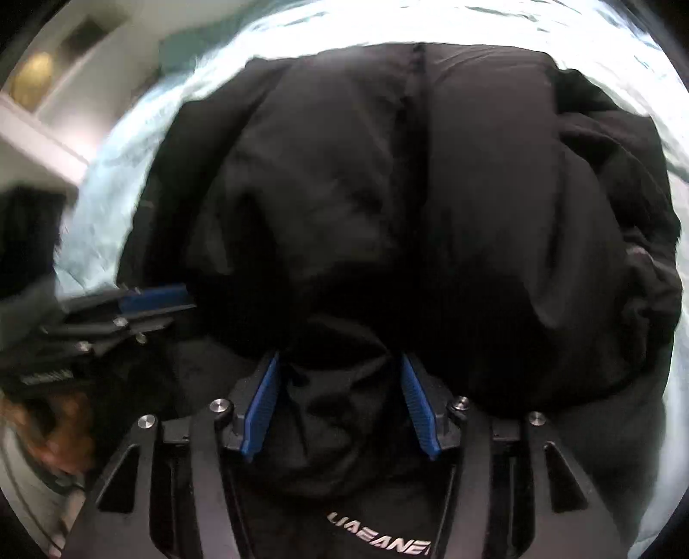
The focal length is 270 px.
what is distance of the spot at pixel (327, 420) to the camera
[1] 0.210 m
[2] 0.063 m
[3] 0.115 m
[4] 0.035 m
3
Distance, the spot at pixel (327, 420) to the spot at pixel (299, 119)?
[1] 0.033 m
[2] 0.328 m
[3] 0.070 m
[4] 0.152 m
4
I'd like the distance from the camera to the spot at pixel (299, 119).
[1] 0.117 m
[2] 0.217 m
1
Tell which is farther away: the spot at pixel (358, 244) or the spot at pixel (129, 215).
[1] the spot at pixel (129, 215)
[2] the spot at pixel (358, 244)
1
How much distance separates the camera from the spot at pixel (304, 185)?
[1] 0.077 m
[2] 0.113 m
2
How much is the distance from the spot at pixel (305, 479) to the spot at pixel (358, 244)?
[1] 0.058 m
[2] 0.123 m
2
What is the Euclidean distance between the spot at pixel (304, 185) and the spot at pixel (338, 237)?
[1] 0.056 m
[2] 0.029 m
2
